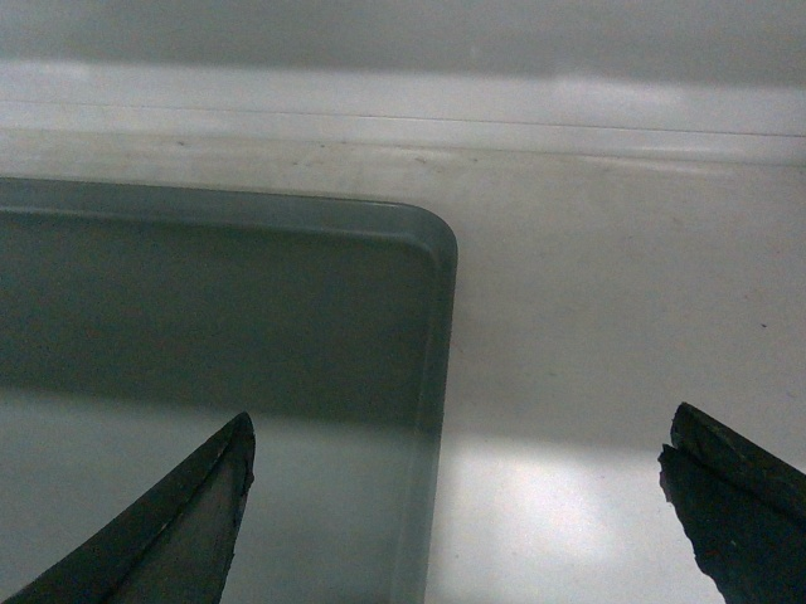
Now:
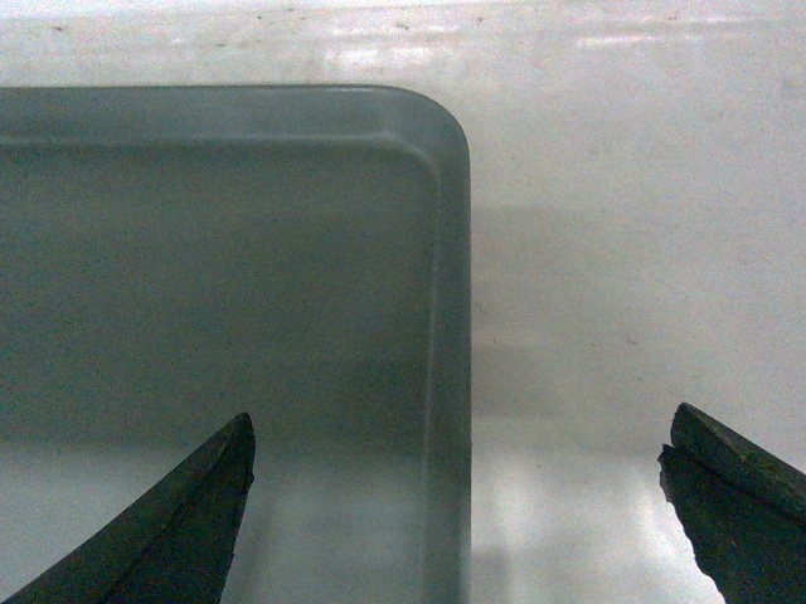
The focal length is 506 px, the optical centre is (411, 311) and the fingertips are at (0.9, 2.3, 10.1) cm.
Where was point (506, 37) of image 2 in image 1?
[492, 173]
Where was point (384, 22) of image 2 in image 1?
[409, 156]
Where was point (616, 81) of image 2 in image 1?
[564, 209]
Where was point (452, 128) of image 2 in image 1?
[450, 235]
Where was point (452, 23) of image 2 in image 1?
[456, 161]
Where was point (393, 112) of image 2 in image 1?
[411, 220]
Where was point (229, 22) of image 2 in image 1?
[302, 147]
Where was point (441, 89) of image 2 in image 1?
[444, 207]
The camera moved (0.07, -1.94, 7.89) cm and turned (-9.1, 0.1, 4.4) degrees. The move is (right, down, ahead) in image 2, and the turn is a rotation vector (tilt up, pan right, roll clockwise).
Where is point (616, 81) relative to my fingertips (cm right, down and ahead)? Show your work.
Same point in image 1: (564, 209)
Lens distortion: small
Without the rotation = (564, 209) rotated by (9.1, -0.1, -4.4) degrees = (559, 110)
Shift in x = 559 - 616 = -57 px
Pixels from centre = 559 - 411 = 148 px
Depth = (focal length * move right - pixels from centre * move ahead) / shift = (506 * 0.07 - 148 * 7.89) / (-57) = (35.42 - 1167.72) / (-57) = -1132.3 / (-57) = 19.9 cm
Right of the camera = (x - centre x) * depth / focal length = (616 - 411) * 19.9 / 506 = 8.1 cm
Down from the camera = (y - centre y) * depth / focal length = (81 - 311) * 19.9 / 506 = -9.0 cm
Offset = (right, down, depth) - fingertips = (8.1, -9.0, 19.9) - (0.9, 2.3, 10.1) = (7.2, -11.3, 9.8) cm
If I closed now, would that point be between the fingertips? no
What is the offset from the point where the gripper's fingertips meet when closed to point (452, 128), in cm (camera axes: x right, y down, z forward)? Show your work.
Same point in image 1: (450, 235)
Lens distortion: small
Without the rotation = (450, 235) rotated by (9.1, -0.1, -4.4) degrees = (441, 147)
Shift in y = 147 - 128 = 19 px
Pixels from centre = 147 - 311 = -164 px
Depth = (focal length * move down - pixels from centre * move ahead) / shift = (506 * (-1.94) - (-164) * 7.89) / 19 = (-981.64 - (-1293.96)) / 19 = 312.32 / 19 = 16.4 cm
Right of the camera = (x - centre x) * depth / focal length = (452 - 411) * 16.4 / 506 = 1.3 cm
Down from the camera = (y - centre y) * depth / focal length = (128 - 311) * 16.4 / 506 = -5.9 cm
Offset = (right, down, depth) - fingertips = (1.3, -5.9, 16.4) - (0.9, 2.3, 10.1) = (0.4, -8.2, 6.3) cm
If I closed now, would that point be between the fingertips? no
